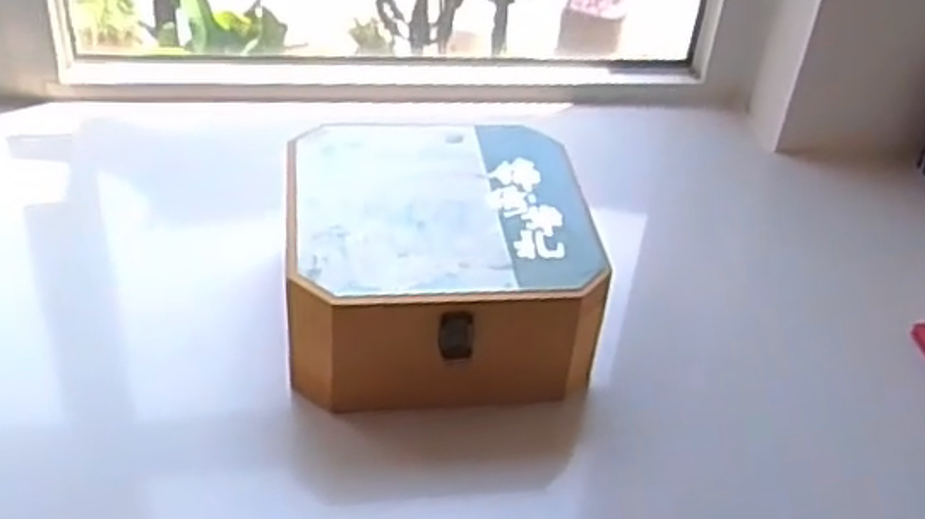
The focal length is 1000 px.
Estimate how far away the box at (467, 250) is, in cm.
82.1
